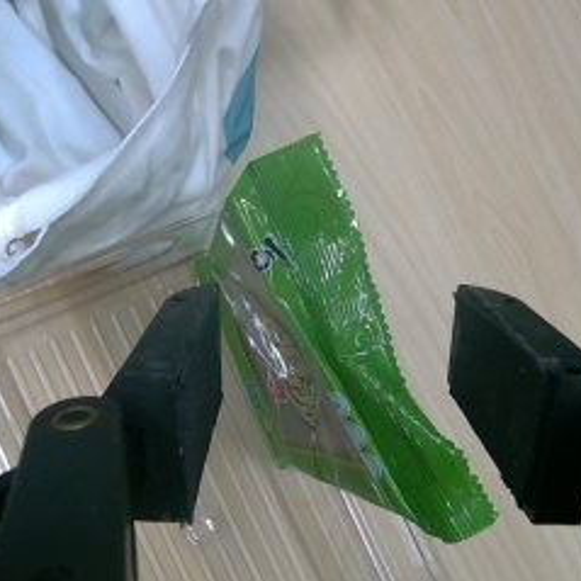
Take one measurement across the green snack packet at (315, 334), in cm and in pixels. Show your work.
Physical span ~ 10.5 cm
Edges: (241, 177), (401, 516)
Apparent span = sqrt((401 - 241)**2 + (516 - 177)**2) = 375 px
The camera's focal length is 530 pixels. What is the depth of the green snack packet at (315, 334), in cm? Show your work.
Depth = focal length * physical span / apparent span = 530 * 10.5 / 375 = 14.8 cm
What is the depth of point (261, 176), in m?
0.145
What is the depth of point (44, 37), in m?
0.265
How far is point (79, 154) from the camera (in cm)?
25.8
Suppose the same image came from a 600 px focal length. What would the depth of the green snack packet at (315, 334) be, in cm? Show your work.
Depth = focal length * physical span / apparent span = 600 * 10.5 / 375 = 16.8 cm
